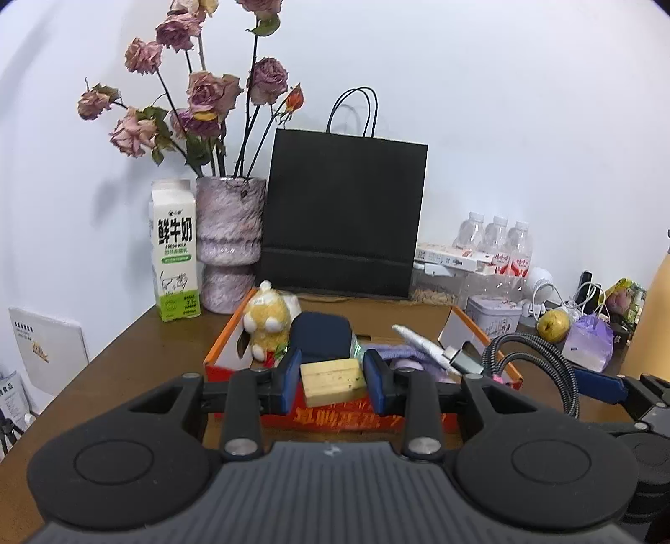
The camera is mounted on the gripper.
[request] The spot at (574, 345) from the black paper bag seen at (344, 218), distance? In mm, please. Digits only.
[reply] 481
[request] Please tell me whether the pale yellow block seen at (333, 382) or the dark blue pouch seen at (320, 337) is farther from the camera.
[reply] dark blue pouch
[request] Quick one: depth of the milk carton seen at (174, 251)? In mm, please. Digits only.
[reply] 453
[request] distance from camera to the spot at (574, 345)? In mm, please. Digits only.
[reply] 438
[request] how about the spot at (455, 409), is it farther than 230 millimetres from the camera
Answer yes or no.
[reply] No.
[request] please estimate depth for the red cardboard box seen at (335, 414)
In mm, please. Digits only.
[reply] 278
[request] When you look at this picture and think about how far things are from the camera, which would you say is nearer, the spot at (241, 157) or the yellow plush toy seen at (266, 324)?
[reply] yellow plush toy seen at (266, 324)
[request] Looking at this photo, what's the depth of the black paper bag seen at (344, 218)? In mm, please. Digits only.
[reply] 494
